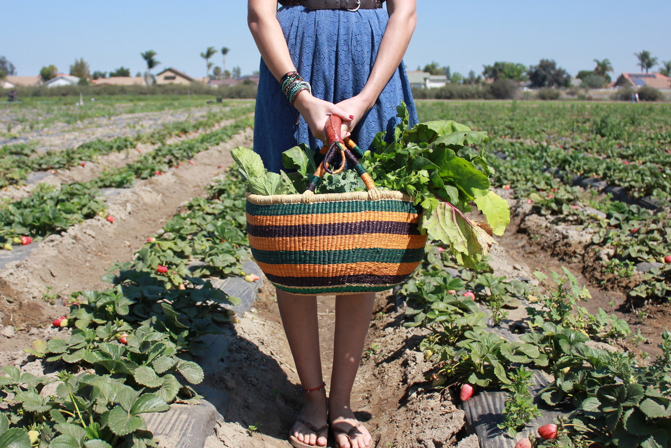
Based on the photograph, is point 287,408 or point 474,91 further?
point 474,91

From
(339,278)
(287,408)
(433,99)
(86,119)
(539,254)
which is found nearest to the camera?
(339,278)

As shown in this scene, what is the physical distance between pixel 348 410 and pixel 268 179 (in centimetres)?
100

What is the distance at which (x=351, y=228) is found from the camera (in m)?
1.57

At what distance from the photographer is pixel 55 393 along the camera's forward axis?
6.53 ft

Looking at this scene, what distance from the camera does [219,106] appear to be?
112 ft

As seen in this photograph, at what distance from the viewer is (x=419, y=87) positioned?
68618 mm

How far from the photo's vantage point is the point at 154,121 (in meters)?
19.1

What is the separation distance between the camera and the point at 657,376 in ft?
5.37

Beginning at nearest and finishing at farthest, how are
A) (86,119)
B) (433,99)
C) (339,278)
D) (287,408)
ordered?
(339,278) < (287,408) < (86,119) < (433,99)

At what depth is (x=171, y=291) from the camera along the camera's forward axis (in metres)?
2.72

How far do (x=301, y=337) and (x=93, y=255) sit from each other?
307 centimetres

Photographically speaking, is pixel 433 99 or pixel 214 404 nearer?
pixel 214 404

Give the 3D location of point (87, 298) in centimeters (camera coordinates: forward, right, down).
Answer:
(253, -120, 36)

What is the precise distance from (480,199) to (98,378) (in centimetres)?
138

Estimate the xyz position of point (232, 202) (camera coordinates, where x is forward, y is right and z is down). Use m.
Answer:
(5.27, -1.02, -0.21)

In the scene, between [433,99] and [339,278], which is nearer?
[339,278]

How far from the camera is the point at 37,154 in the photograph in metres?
8.32

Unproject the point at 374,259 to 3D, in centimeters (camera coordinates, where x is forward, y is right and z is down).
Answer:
(164, 12, 11)

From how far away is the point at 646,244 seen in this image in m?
4.14

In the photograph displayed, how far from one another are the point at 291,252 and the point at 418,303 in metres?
1.61

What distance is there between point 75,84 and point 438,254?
6972 cm

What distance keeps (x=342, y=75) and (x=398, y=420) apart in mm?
1408
